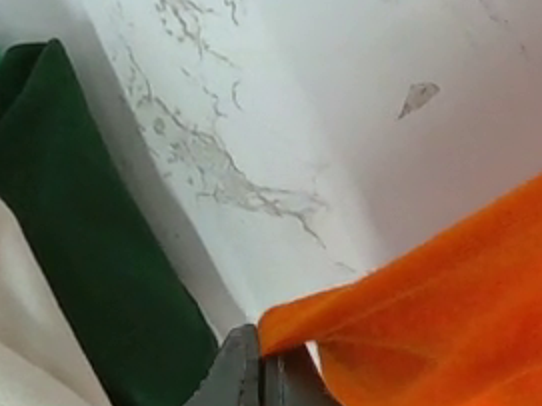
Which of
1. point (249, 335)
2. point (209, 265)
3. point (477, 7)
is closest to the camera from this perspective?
point (249, 335)

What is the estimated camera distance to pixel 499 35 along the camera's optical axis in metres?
0.179

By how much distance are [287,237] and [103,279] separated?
5.1 centimetres

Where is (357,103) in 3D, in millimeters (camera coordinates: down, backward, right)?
(-25, -199, 22)

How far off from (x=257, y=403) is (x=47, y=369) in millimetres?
100

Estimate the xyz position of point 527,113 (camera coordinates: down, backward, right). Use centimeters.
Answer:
(-2.0, -17.9, 5.8)

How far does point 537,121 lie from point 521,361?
5.5 centimetres

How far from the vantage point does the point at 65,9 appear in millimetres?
238

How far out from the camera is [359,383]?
0.587 ft

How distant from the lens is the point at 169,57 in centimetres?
22.3

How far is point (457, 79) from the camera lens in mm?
186

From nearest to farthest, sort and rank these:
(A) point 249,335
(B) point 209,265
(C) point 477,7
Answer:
(A) point 249,335, (C) point 477,7, (B) point 209,265

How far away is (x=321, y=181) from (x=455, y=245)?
50 mm

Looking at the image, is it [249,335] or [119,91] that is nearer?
[249,335]

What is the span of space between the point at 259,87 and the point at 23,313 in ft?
0.276

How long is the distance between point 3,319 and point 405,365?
0.096 meters

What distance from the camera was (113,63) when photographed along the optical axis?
233 millimetres

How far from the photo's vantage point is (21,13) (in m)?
0.247

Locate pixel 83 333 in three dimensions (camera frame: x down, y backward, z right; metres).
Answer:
(0.033, -0.199, -0.048)

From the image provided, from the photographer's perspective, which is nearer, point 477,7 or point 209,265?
point 477,7

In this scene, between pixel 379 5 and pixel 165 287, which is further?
pixel 165 287

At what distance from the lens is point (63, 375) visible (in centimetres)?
18.9

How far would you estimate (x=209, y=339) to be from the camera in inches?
8.55
